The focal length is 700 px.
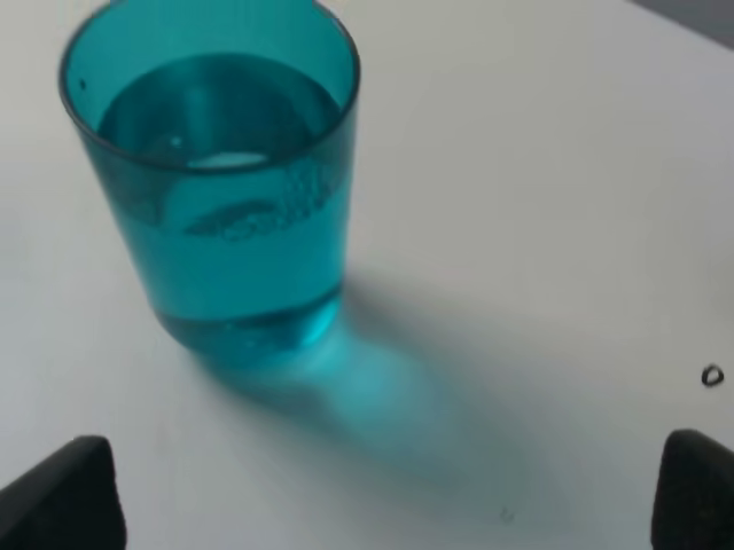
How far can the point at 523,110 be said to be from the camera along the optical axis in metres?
0.32

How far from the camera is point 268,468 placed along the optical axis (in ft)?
0.69

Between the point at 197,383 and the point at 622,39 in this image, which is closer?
the point at 197,383

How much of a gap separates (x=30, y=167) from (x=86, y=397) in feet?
0.33

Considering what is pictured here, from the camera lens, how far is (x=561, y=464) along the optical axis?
0.723 ft

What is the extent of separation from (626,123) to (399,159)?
107mm

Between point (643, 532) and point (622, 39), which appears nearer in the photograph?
point (643, 532)

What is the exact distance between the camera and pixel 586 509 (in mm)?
212

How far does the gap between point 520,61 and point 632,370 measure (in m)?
0.17

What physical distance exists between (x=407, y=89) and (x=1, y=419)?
0.688 feet

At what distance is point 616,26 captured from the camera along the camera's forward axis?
1.173 ft

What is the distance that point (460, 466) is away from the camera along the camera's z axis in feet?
0.72

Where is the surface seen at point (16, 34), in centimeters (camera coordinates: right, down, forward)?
(-15.3, -10.5, 30.6)

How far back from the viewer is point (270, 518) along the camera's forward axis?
0.666ft

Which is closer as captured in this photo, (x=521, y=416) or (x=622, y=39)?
(x=521, y=416)

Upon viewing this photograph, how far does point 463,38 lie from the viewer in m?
0.34

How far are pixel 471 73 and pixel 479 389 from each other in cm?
16.3

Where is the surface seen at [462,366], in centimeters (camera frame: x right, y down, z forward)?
(3.2, 3.0, 23.8)

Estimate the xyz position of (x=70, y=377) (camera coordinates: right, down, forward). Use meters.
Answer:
(-0.094, 0.032, 0.222)

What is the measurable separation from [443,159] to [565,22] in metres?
0.12

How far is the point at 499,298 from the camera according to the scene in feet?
0.84
